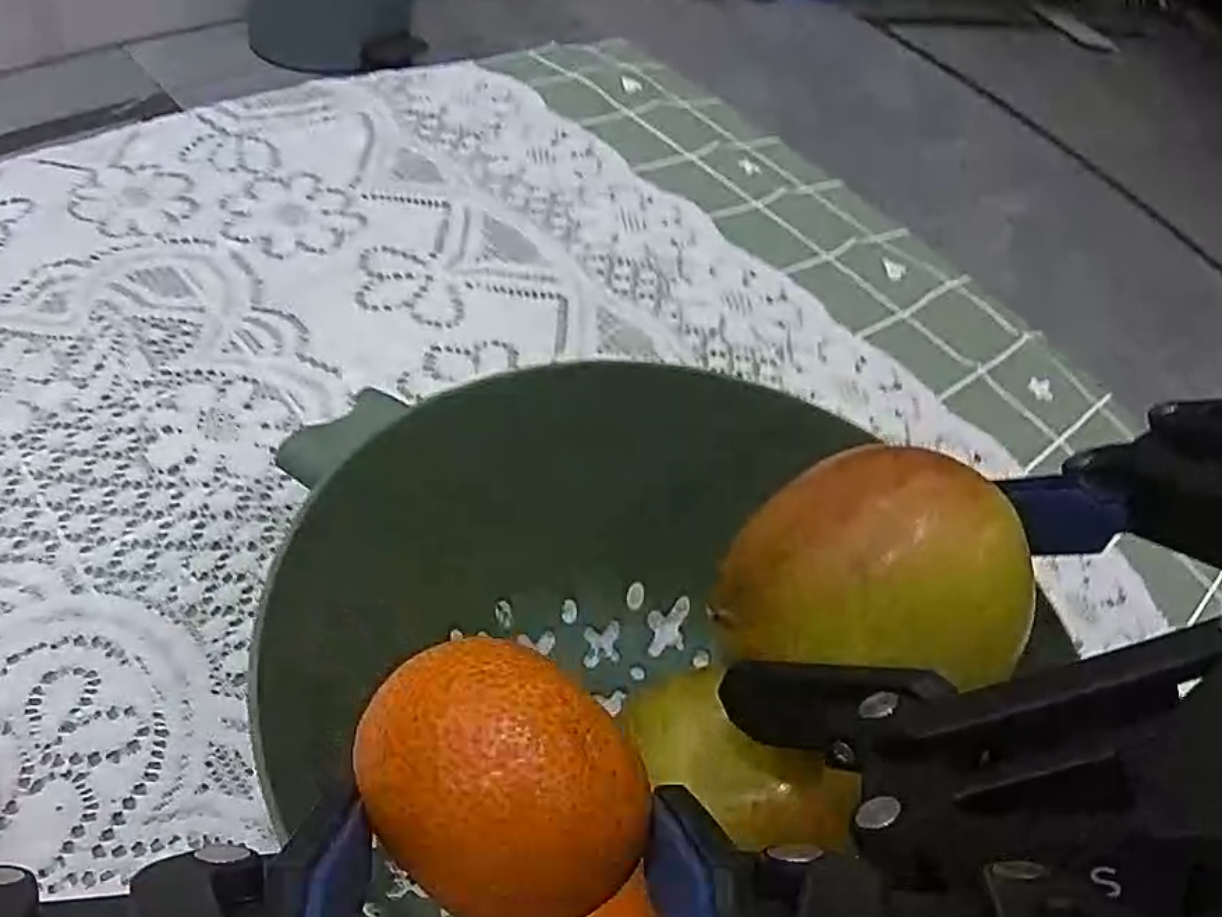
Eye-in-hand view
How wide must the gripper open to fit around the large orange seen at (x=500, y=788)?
4.3 cm

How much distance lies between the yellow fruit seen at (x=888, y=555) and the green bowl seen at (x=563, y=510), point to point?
11.4 cm

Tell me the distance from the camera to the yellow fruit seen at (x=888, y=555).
19.5 cm

